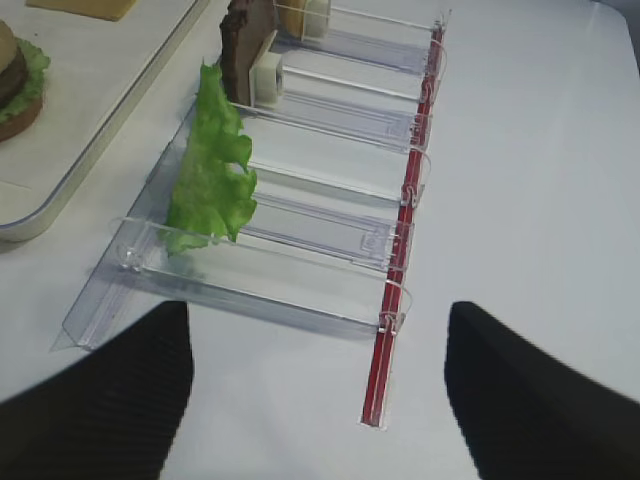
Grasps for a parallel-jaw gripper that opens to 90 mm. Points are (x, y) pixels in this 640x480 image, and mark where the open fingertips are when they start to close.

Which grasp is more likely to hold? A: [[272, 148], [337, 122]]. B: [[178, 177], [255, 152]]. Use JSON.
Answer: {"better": "B", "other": "misses"}

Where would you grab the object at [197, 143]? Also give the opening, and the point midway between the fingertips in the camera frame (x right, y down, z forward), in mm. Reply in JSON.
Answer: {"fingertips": [[170, 150], [259, 132]], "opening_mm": 51, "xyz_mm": [-61, -48, 278]}

